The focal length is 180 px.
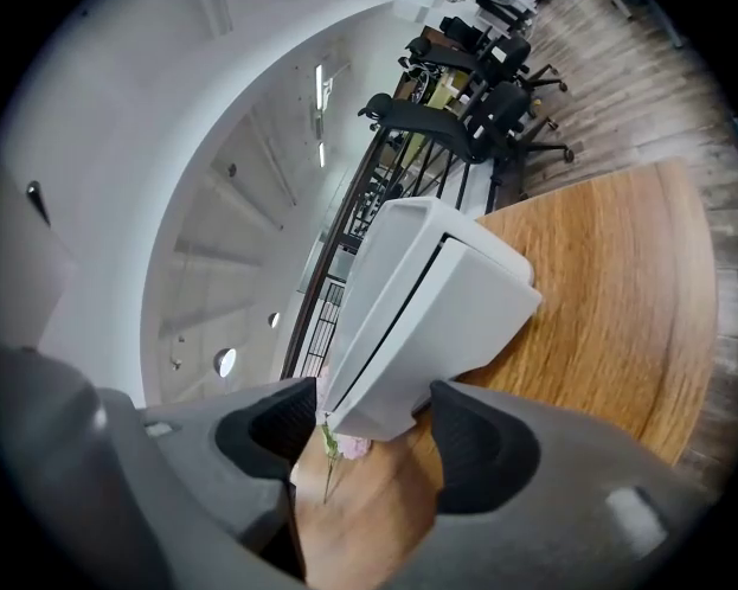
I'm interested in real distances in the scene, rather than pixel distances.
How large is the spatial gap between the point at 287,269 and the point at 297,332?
4.873 meters

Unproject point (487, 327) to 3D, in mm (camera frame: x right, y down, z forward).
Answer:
(65, 18, 88)

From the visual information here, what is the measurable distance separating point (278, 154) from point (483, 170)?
4.358m

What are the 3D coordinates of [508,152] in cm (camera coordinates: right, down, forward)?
(92.9, -95.1, 82.6)

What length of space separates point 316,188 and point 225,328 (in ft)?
16.230

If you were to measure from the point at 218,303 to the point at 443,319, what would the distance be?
4.999 metres

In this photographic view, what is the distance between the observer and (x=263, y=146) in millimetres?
2746

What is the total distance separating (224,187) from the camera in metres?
2.433

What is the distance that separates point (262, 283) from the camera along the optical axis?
199.18 inches

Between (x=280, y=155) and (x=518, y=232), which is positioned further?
(x=280, y=155)

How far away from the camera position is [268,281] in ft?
16.765

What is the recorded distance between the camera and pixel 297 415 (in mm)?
69

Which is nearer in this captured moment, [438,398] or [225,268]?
[438,398]

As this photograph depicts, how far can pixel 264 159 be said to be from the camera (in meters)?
3.045

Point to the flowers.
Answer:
[350,447]

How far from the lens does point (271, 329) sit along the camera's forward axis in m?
5.334

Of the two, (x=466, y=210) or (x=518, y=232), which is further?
(x=466, y=210)

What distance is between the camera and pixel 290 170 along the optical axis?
4136 mm
